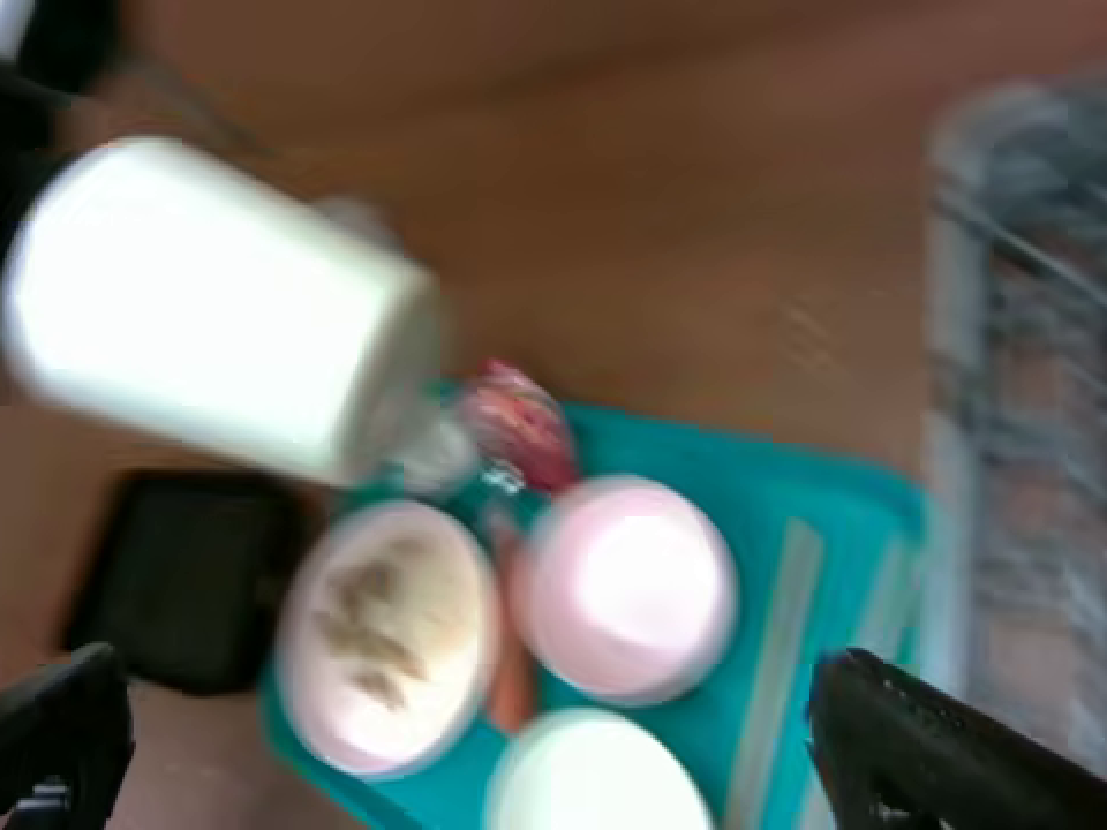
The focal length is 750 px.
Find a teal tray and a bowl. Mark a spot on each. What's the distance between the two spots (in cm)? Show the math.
Teal tray: pixel (762, 485), depth ≈ 43.8 cm
Bowl: pixel (633, 577), depth ≈ 45.2 cm
Offset in the image plane ≈ 9.2 cm
Depth offset = 45.2 - 43.8 = 1.4 cm
Distance = √(offset in the image plane² + depth offset²) = √(9.2² + 1.4²) = 9.3 cm
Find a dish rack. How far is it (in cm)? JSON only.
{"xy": [1068, 625], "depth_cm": 32.9}
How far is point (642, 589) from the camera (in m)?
0.445
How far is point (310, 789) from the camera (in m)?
0.534
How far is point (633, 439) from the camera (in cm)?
49.2
